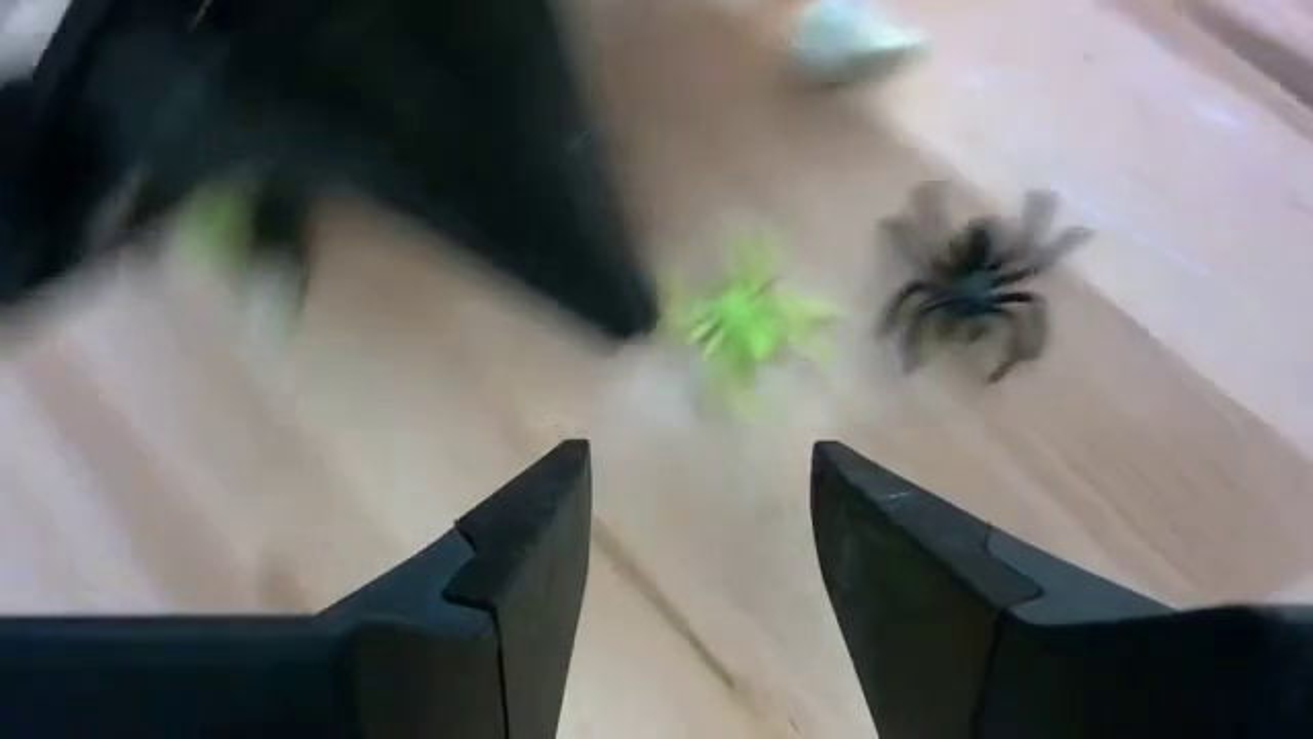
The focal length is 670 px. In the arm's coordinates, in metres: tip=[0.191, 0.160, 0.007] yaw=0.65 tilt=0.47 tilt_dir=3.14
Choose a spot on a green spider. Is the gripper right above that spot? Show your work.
Green spider: at (753, 325)
Spot straight below the gripper: (743, 457)
Gap right in the picture ≈ 0.002 m
Gap up in the picture ≈ 0.025 m
Picture right, in the arm's axes = (cos(yaw), sin(yaw)) = (cos(0.65), sin(0.65)) = (0.796, 0.605)
Picture up, in the arm's axes = (-sin(yaw), cos(yaw)) = (-0.605, 0.796)
Move = gap right × picture right + gap up × picture up = 0.002 × (0.796, 0.605) + 0.025 × (-0.605, 0.796) = (-0.014, 0.021) m
New position = tip + move = (0.191, 0.160) + (-0.014, 0.021) = (0.177, 0.181) m
Distance to move = √((-0.014)² + 0.021²) = 0.025 m
Lined up (within 0.02 m)? 0.025 ≥ 0.02, so no
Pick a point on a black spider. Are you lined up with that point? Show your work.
Black spider: at (965, 296)
Spot straight below the gripper: (743, 457)
Gap right in the picture ≈ 0.037 m
Gap up in the picture ≈ 0.031 m
Picture right, in the arm's axes = (cos(yaw), sin(yaw)) = (cos(0.65), sin(0.65)) = (0.796, 0.605)
Picture up, in the arm's axes = (-sin(yaw), cos(yaw)) = (-0.605, 0.796)
Move = gap right × picture right + gap up × picture up = 0.037 × (0.796, 0.605) + 0.031 × (-0.605, 0.796) = (0.011, 0.047) m
New position = tip + move = (0.191, 0.160) + (0.011, 0.047) = (0.202, 0.207) m
Distance to move = √(0.011² + 0.047²) = 0.048 m
Lined up (within 0.02 m)? 0.048 ≥ 0.02, so no
